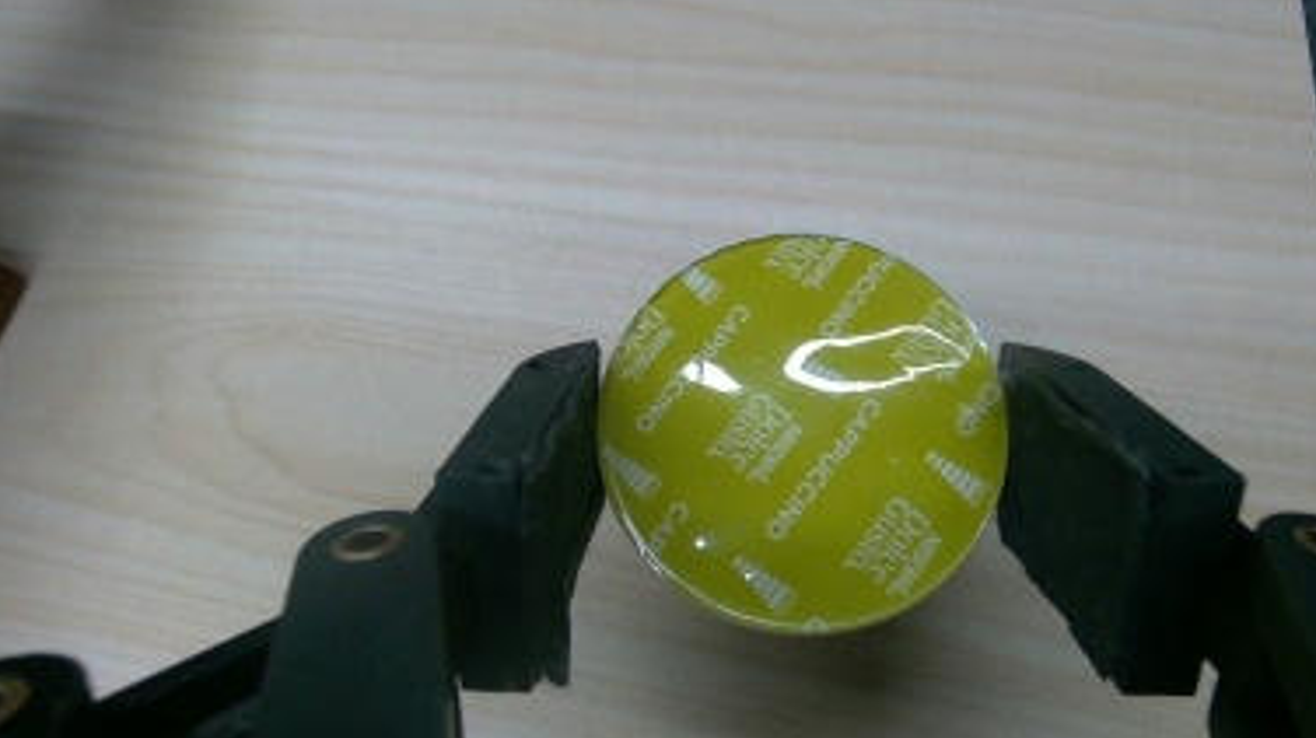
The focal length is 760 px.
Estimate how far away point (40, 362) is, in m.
0.150
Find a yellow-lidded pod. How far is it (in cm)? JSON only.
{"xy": [799, 421], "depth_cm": 8.2}
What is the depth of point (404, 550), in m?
0.063
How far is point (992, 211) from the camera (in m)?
0.153
